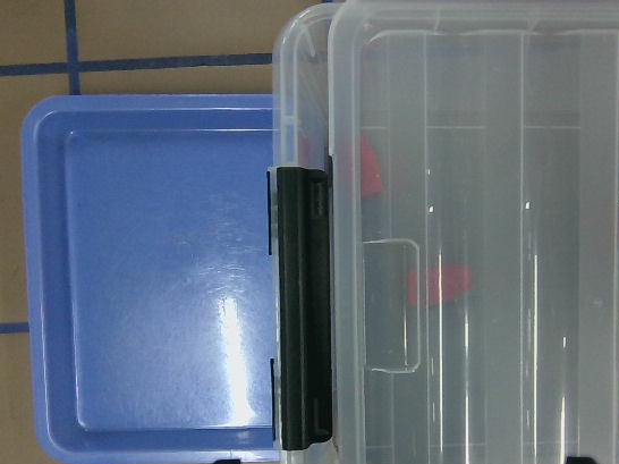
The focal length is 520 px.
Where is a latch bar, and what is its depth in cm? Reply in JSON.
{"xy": [304, 306], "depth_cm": 33.1}
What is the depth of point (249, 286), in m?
0.50
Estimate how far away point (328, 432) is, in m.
0.34
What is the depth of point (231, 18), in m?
0.49
